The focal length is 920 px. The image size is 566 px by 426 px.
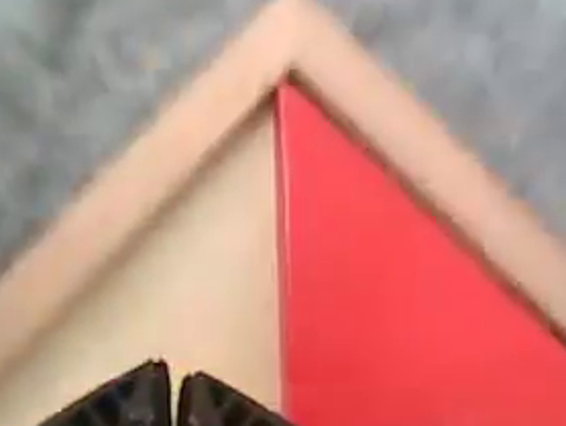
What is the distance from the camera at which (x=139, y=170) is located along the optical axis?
146mm

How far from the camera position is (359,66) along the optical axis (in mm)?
151

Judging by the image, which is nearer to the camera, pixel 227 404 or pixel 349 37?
pixel 227 404

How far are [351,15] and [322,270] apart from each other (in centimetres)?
4.4

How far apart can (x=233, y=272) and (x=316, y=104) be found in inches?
1.20

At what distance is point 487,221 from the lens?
0.15 metres

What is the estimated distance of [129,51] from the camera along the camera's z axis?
0.500 ft

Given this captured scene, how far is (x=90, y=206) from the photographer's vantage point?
145 mm

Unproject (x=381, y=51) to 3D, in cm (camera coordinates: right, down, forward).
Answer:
(1.7, -2.7, 15.9)

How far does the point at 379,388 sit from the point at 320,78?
50mm

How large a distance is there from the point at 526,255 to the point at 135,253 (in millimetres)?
63

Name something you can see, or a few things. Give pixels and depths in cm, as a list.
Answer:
- red triangle (428, 351): 14.9 cm

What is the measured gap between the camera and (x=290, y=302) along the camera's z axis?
14.8cm

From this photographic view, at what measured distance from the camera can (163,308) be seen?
0.15 meters

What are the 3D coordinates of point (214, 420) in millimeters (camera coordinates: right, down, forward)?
(-8, 26, 114)

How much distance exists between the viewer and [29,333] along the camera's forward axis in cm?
14.4

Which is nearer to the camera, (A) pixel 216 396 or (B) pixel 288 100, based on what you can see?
(A) pixel 216 396
